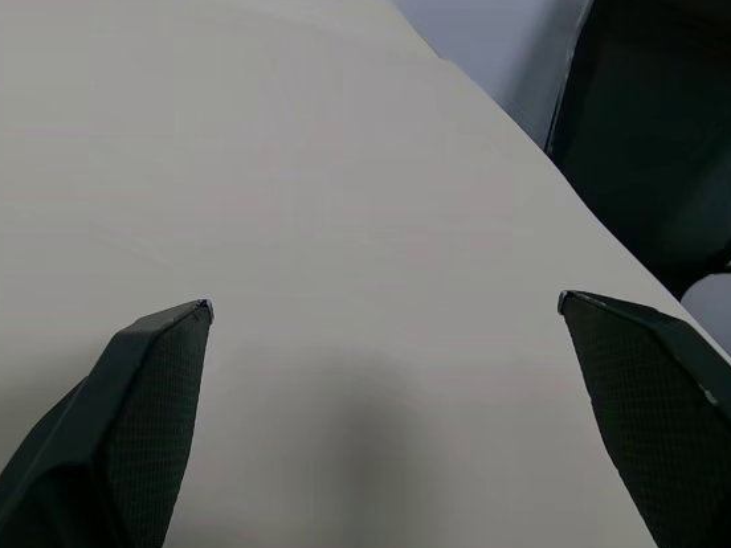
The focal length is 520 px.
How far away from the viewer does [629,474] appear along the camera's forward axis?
8.4cm

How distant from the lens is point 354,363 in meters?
0.149

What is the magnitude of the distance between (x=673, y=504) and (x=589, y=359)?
1.11 inches

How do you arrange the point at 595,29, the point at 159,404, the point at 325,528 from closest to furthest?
the point at 159,404 → the point at 325,528 → the point at 595,29

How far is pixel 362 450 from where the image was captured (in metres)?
0.129

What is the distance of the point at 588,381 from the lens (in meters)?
0.098

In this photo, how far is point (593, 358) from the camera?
0.095 meters

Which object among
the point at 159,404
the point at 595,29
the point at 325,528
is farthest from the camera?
the point at 595,29

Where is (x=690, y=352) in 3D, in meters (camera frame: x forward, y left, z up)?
(0.073, -0.044, -0.011)

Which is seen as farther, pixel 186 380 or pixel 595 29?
pixel 595 29

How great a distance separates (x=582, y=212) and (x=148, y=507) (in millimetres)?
295

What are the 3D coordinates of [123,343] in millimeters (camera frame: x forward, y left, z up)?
(72, 34, -10)

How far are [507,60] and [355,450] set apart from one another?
2.815 feet

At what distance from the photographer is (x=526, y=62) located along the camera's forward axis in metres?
0.866

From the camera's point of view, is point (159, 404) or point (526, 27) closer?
point (159, 404)

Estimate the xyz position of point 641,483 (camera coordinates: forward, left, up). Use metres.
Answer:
(0.081, -0.042, -0.032)

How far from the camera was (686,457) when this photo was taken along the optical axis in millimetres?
71

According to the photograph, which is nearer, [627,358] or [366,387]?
[627,358]

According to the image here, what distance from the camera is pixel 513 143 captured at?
387mm

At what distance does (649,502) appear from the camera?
0.079 meters

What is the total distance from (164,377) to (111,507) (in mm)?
20

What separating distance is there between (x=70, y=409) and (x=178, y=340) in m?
0.023

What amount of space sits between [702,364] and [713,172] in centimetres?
92.3
